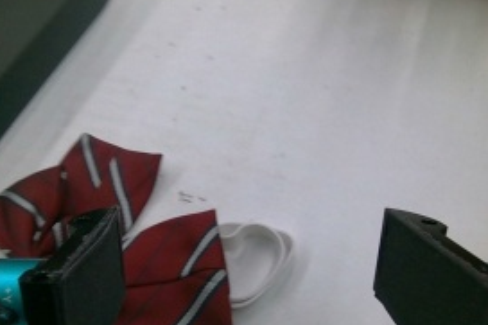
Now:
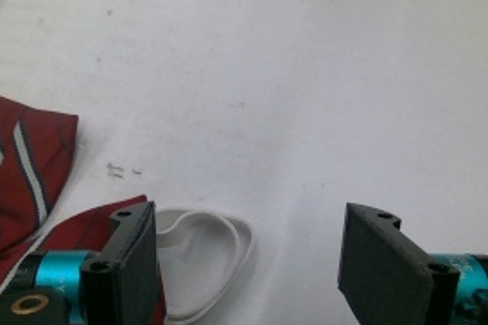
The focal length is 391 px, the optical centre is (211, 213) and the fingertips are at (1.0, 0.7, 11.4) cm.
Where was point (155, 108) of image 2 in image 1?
[216, 155]
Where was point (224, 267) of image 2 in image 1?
[269, 269]
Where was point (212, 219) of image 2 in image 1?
[263, 231]
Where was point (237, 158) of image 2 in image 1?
[279, 193]
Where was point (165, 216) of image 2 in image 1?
[228, 227]
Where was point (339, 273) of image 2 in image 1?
[375, 280]
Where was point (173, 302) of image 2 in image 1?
[228, 293]
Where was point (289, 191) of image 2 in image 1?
[319, 217]
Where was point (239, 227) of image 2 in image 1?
[283, 238]
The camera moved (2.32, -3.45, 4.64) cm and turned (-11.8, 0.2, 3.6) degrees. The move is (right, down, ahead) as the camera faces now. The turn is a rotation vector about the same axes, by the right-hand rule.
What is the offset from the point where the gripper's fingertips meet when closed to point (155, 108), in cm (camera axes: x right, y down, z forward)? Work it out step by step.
In image 1: (216, 155)
Lens distortion: small
With the camera's turn undone = (216, 155) rotated by (11.8, -0.2, -3.6) degrees = (208, 69)
Disparity in x = 208 − 155 = 53 px
Pixels from centre = 208 − 211 = -3 px
Depth = (focal length × move right − pixels from centre × move ahead) / disparity = (391 × 2.32 − (-3) × 4.64) / 53 = (907.12 − (-13.92)) / 53 = 921.04 / 53 = 17.4 cm
Right of the camera = (x − centre x) × depth / focal length = (155 − 211) × 17.4 / 391 = -2.5 cm
Down from the camera = (y − centre y) × depth / focal length = (108 − 213) × 17.4 / 391 = -4.7 cm
From the fingertips = (right, down, depth) − fingertips = (-2.5, -4.7, 17.4) − (1.0, 0.7, 11.4) = (-3.5, -5.4, 6.0) cm
Is that point where the fingertips would close? no
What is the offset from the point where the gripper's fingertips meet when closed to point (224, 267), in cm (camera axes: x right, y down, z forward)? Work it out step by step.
In image 1: (269, 269)
Lens distortion: small
With the camera's turn undone = (269, 269) rotated by (11.8, -0.2, -3.6) degrees = (268, 184)
Disparity in y = 184 − 267 = -83 px
Pixels from centre = 184 − 213 = -29 px
Depth = (focal length × move down − pixels from centre × move ahead) / disparity = (391 × (-3.45) − (-29) × 4.64) / (-83) = (-1348.95 − (-134.56)) / (-83) = -1214.39 / (-83) = 14.6 cm
Right of the camera = (x − centre x) × depth / focal length = (224 − 211) × 14.6 / 391 = 0.5 cm
Down from the camera = (y − centre y) × depth / focal length = (267 − 213) × 14.6 / 391 = 2.0 cm
From the fingertips = (right, down, depth) − fingertips = (0.5, 2.0, 14.6) − (1.0, 0.7, 11.4) = (-0.5, 1.3, 3.2) cm
Is that point where the fingertips would close? no
